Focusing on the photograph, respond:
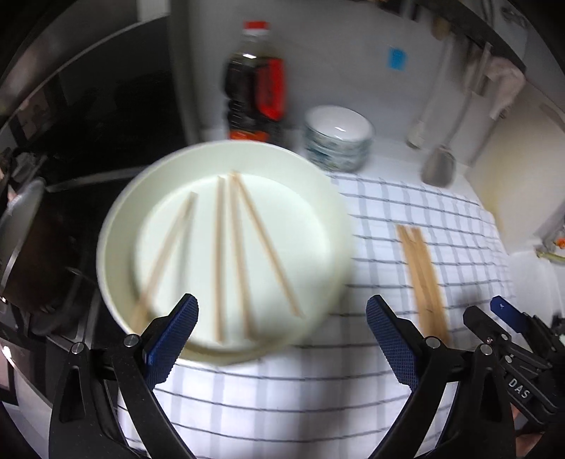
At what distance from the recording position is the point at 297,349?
216 millimetres

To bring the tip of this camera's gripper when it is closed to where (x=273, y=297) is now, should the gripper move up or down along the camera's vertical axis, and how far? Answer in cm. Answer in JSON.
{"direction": "down", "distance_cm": 3.1}

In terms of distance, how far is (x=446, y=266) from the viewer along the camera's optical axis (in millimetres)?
286

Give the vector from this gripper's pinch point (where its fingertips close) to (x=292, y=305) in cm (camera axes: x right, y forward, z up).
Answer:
(1.0, 9.3, -3.9)

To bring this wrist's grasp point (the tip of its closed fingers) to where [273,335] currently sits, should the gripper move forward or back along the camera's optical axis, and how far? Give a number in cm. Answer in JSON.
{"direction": "forward", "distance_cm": 7.4}

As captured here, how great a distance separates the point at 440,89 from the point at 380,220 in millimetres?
330

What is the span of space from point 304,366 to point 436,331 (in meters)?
0.19

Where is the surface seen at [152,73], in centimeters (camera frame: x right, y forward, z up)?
(-19.6, 21.3, 24.6)

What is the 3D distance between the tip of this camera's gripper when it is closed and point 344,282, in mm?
75

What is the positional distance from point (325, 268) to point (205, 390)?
0.20 metres

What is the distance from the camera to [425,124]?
1.161 feet

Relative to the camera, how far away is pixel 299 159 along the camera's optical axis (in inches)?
10.79

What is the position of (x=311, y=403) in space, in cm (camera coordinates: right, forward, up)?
(3.1, 18.0, -17.9)

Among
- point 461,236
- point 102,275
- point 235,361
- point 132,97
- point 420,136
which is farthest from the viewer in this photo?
point 420,136

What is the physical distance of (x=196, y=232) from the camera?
0.873ft

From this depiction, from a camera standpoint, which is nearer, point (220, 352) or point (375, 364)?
point (220, 352)

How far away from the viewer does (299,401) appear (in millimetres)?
181

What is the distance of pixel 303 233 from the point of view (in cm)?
27.6

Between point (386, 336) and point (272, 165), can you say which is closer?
point (386, 336)

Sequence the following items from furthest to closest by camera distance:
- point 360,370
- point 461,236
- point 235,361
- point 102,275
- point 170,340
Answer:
point 461,236 → point 360,370 → point 102,275 → point 235,361 → point 170,340

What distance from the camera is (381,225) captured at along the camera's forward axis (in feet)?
1.06

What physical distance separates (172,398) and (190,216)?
0.23 metres

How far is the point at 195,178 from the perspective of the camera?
31.0cm

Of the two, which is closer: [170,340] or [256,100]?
[170,340]

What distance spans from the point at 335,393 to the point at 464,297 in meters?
0.27

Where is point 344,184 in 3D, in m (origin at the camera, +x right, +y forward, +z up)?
(0.105, 0.350, 0.087)

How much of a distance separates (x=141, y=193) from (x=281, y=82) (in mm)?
248
